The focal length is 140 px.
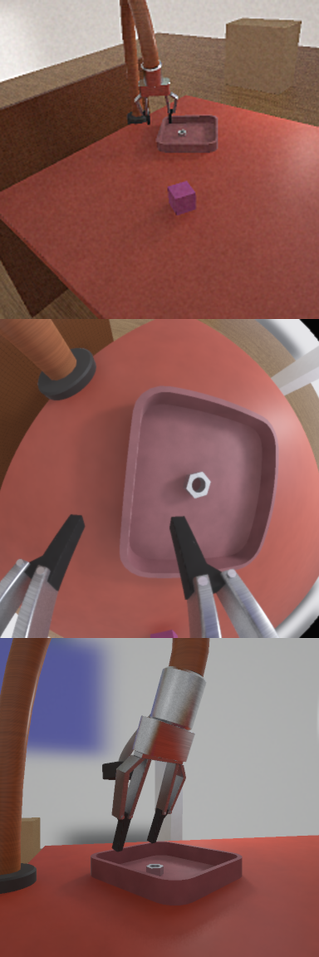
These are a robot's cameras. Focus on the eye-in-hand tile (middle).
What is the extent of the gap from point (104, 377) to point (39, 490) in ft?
0.58

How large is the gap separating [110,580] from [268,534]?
0.28 metres

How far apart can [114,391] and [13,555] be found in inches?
13.50

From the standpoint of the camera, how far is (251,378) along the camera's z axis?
17.3 cm

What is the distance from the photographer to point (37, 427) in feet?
0.43

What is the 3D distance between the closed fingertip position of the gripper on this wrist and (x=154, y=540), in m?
0.08

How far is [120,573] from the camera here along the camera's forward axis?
159 millimetres

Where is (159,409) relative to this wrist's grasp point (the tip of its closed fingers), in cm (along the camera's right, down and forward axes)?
(2.4, -11.2, 6.1)

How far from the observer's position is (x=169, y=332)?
14.9 cm

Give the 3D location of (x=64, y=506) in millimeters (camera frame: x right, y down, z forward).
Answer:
(-118, 36, 145)

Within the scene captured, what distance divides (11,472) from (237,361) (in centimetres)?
43.2

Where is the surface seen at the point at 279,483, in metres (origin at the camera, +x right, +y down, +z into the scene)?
(0.216, 0.008, 0.188)

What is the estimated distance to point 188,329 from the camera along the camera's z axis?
15.3cm

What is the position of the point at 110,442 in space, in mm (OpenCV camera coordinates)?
(-55, -41, 149)

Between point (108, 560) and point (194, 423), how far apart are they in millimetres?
206

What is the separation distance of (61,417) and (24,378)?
0.32 meters

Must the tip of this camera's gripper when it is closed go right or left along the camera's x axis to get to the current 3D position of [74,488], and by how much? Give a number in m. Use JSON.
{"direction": "left", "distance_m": 0.079}

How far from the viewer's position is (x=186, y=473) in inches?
6.27

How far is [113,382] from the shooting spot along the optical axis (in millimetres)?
145

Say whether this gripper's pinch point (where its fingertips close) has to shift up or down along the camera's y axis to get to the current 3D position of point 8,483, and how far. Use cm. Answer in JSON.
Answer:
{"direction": "up", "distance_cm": 2.3}

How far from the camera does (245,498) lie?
0.17m

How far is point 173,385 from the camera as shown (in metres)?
0.15
